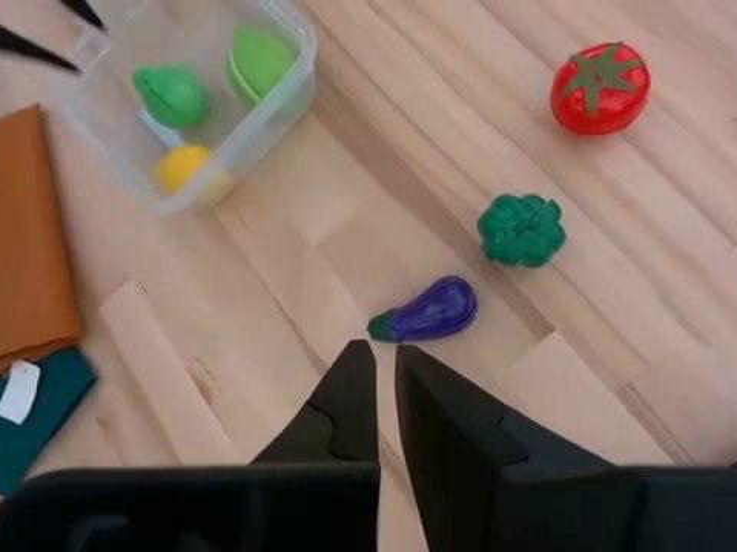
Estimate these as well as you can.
**Question:** Leave the rightmost of the two items and take the other. Which one gets taken, the red tomato at 602,83 or the purple eggplant?
[1] the red tomato
[2] the purple eggplant
**Answer:** [2]

**Question:** Were the photo printed and hung upside down on a wall, which of the dark green toy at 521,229 or the purple eggplant would be seen nearer the ceiling?
[1] the purple eggplant
[2] the dark green toy
**Answer:** [1]

**Question:** Hand placement for shoving the purple eggplant toward the gripper: left or right side of it, from the camera's view?
[1] left
[2] right
**Answer:** [2]

**Question:** Ranking the objects by how close they appear to the image's bottom edge, closest first, does the dark green toy rank above the red tomato at 602,83?
[1] yes
[2] no
**Answer:** [1]

**Question:** Suppose a sheet of paper hides the photo's left half. Would most of the dark green toy be hidden?
[1] yes
[2] no
**Answer:** [2]

